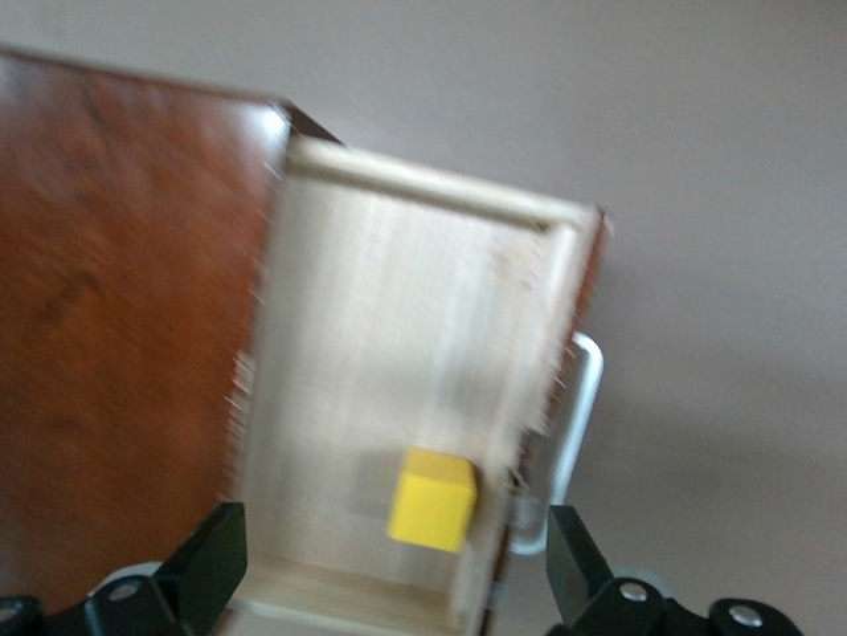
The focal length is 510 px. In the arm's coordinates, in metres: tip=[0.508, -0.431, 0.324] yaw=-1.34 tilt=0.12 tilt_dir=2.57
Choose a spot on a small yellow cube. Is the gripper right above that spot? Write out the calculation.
Small yellow cube: at (432, 497)
Going straight down, the gripper lands at: (440, 355)
Gap right in the picture ≈ -0.003 m
Gap up in the picture ≈ -0.088 m
Picture right, in the arm's axes = (cos(yaw), sin(yaw)) = (cos(-1.34), sin(-1.34)) = (0.229, -0.973)
Picture up, in the arm's axes = (-sin(yaw), cos(yaw)) = (0.973, 0.229)
Move = gap right * picture right + gap up * picture up = -0.003 * (0.229, -0.973) + (-0.088) * (0.973, 0.229) = (-0.086, -0.017) m
New position = tip + move = (0.508, -0.431) + (-0.086, -0.017) = (0.422, -0.448) m
Length of the move = sqrt((-0.086)^2 + (-0.017)^2) = 0.088 m
Lined up (within 0.02 m)? 0.088 >= 0.02, so no
